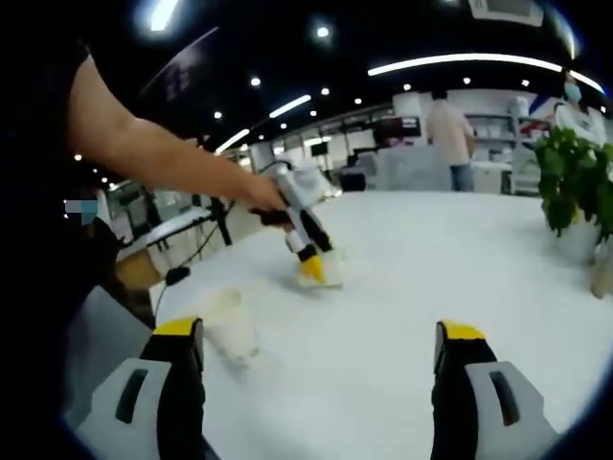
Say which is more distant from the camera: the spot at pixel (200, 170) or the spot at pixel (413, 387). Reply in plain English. The spot at pixel (200, 170).
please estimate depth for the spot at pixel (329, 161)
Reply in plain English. 570.5 cm from the camera.
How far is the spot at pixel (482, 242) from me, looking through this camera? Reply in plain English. Maybe 37.3 cm.
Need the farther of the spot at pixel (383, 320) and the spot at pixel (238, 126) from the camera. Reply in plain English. I think the spot at pixel (238, 126).
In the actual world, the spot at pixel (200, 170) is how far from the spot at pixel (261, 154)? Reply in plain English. About 615.4 cm apart.
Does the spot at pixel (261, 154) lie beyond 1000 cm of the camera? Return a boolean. False
